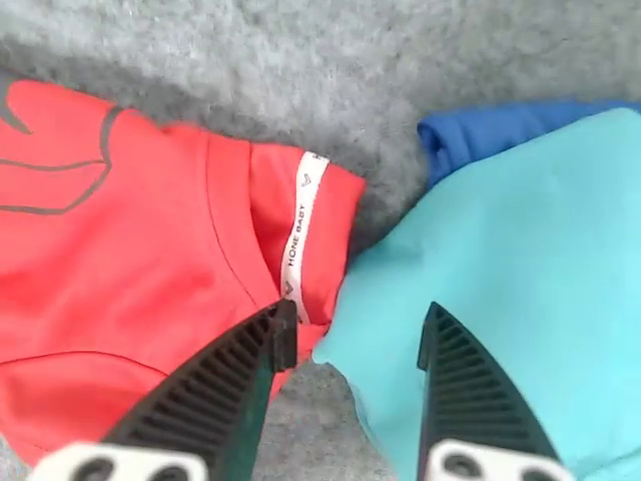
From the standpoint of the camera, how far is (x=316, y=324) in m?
0.185

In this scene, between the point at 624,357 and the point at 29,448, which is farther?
the point at 29,448

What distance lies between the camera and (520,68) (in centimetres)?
19.0

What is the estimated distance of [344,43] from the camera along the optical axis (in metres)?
0.184

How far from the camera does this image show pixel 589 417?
193mm

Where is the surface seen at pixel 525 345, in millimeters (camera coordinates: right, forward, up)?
(78, 181, -42)

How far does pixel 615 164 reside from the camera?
6.49 inches

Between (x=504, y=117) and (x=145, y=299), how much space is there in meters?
0.166

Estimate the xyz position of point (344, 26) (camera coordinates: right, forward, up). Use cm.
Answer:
(0.6, 18.2, 8.6)

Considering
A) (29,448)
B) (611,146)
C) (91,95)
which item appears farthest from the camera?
(29,448)

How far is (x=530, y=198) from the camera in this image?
0.165 m

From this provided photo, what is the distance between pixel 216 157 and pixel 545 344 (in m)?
0.149

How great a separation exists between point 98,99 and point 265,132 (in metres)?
0.065

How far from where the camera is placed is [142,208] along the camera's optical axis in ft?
0.602

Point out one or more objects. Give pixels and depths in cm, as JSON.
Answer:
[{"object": "white neck label", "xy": [300, 225], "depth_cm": 18.1}, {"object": "blue shirt", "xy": [491, 130], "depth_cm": 17.4}, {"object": "teal shirt", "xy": [521, 251], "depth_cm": 17.0}]

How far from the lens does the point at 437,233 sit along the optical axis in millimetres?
168

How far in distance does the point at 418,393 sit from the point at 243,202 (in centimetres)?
10.7

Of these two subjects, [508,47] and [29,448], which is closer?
[508,47]
